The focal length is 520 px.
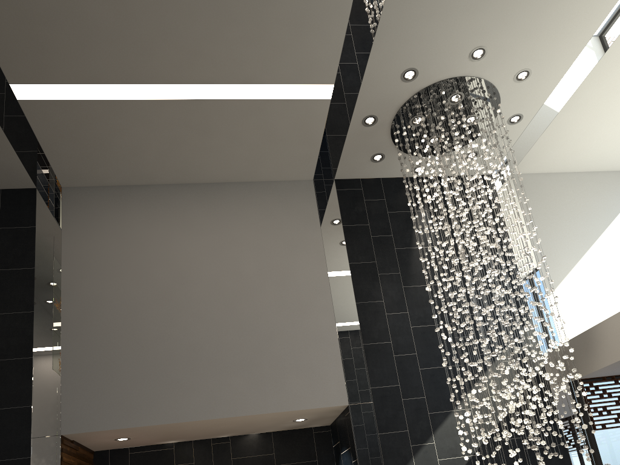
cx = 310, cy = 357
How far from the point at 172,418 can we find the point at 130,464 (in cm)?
150

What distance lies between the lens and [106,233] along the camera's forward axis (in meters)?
6.44

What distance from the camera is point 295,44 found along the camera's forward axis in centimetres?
503

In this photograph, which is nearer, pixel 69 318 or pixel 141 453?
pixel 69 318

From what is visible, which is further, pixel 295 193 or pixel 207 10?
pixel 295 193

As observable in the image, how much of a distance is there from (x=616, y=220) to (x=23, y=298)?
8.01 metres

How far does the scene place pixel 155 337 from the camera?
6.11 meters

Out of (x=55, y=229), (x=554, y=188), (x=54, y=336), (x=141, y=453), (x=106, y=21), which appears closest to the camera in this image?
(x=106, y=21)

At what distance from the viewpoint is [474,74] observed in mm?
5694

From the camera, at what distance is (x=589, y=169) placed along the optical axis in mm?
7747

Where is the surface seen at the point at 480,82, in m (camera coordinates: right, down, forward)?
(1.89, -3.06, 5.80)

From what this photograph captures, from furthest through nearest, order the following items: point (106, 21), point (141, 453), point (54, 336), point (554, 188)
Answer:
point (554, 188), point (141, 453), point (54, 336), point (106, 21)

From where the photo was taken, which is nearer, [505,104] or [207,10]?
[207,10]

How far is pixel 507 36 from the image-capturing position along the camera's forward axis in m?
5.27

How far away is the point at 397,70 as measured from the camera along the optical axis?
18.0 feet

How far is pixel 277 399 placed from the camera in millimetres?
6082

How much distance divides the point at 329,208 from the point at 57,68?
3432mm

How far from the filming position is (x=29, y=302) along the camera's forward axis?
238 inches

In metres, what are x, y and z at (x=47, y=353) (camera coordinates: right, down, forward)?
(-2.96, -0.05, 5.89)

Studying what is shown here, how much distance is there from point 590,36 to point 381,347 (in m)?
3.93

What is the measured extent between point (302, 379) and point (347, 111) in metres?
3.12

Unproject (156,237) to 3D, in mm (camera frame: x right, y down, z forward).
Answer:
(-1914, -1508, 6512)

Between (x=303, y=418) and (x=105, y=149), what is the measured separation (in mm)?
3955
